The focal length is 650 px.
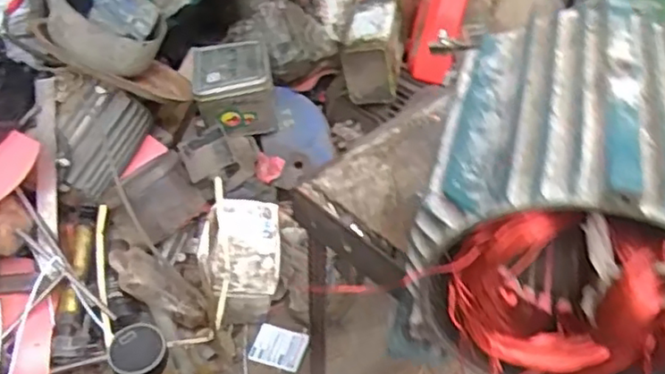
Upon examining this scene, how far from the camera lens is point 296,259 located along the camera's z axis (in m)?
1.021

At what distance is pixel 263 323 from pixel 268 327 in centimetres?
1.1

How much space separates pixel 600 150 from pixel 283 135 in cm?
81.6

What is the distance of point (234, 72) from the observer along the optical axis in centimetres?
100.9

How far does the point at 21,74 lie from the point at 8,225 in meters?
0.229

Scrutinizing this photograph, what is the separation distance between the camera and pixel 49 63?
3.277 feet

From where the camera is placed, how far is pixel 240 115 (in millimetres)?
1026

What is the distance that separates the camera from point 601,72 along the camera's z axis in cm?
35.8

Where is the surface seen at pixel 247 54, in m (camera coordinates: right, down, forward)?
(-0.138, -0.214, 1.042)

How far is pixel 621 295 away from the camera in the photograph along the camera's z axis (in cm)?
30.9

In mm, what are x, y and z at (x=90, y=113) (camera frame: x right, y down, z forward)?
(-364, -111, 972)

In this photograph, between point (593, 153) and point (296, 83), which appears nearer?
point (593, 153)

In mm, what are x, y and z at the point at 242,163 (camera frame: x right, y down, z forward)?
(-144, -38, 1035)

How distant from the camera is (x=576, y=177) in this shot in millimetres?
301

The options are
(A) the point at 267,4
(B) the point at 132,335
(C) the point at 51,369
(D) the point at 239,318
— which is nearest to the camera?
(B) the point at 132,335

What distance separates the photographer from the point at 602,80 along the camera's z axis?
1.151 feet

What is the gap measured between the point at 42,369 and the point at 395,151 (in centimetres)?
58.8

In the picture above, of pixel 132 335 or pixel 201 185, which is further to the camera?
pixel 201 185

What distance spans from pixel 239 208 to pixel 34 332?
1.065ft

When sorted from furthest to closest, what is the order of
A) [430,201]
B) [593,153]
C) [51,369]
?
[51,369]
[430,201]
[593,153]

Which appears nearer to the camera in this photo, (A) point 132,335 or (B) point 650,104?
(B) point 650,104

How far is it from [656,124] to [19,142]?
0.856 metres

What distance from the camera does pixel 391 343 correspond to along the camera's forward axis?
428 mm
